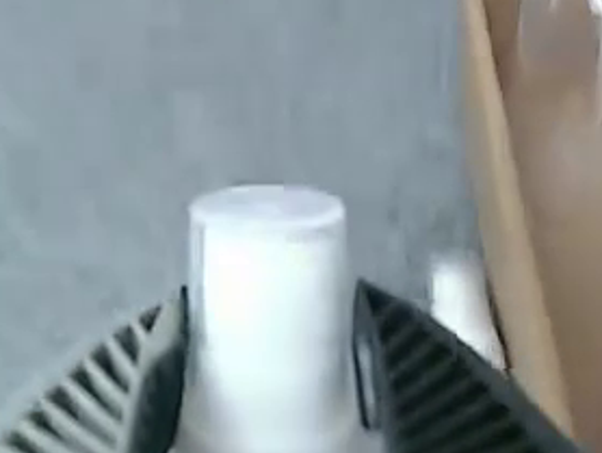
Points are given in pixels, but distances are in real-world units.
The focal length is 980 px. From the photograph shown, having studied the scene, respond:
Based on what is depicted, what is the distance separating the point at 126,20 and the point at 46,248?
11.1cm

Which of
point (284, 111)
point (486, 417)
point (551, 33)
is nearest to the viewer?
point (486, 417)

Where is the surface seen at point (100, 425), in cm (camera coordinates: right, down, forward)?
(-2.1, 2.1, 10.5)

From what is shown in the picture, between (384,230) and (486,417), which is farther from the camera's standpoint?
(384,230)

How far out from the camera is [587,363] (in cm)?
33.6

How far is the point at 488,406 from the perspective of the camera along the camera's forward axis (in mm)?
106

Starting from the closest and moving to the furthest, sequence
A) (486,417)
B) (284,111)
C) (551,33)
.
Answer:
1. (486,417)
2. (551,33)
3. (284,111)

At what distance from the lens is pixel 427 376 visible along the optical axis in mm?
113

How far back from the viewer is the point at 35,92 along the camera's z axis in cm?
40.1

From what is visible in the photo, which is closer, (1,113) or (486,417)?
(486,417)

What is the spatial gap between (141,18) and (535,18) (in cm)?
17.7

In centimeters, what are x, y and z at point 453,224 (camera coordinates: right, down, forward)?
(5.6, -0.1, 35.8)

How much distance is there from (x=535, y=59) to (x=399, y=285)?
0.093 meters

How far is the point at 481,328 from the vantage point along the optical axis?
319mm

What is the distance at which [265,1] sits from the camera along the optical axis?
1.364ft

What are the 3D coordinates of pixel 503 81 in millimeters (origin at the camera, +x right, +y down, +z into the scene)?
(77, -55, 367)

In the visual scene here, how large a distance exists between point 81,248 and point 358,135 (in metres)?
0.114

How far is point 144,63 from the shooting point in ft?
1.327

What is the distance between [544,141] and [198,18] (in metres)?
0.154

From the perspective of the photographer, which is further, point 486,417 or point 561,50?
point 561,50

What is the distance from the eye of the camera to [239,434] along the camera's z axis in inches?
4.90

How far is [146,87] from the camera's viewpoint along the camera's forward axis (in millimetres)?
398

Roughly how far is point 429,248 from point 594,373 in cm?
7.1
